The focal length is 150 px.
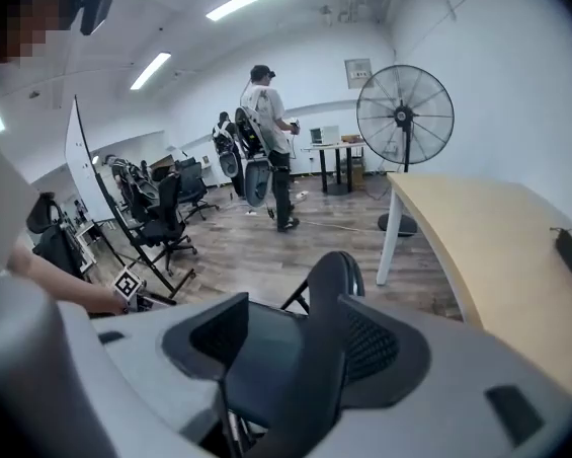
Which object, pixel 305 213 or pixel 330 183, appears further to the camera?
pixel 330 183

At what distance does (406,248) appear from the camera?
117.6 centimetres

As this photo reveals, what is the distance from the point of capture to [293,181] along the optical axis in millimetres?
3321

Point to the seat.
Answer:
[265,354]

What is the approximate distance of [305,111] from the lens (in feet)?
8.758

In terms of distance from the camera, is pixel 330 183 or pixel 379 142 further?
pixel 330 183

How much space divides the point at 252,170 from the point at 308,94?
240.8 centimetres

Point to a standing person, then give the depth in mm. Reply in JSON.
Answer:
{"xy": [271, 137], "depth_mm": 1256}

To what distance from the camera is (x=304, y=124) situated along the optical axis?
9.289 feet

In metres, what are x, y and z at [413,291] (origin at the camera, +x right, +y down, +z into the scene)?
(0.905, 0.454, 0.858)

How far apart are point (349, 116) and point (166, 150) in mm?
5522

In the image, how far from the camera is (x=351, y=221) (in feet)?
5.546

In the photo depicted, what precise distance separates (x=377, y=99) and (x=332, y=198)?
1505 millimetres

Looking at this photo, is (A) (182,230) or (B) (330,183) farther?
(B) (330,183)

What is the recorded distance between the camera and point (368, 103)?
3.180 feet

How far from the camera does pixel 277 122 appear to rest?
4.027ft

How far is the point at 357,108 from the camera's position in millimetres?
1053

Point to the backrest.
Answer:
[326,299]

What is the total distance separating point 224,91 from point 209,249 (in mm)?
3550

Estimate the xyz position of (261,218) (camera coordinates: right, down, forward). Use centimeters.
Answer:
(-35.3, -15.3, 218.7)
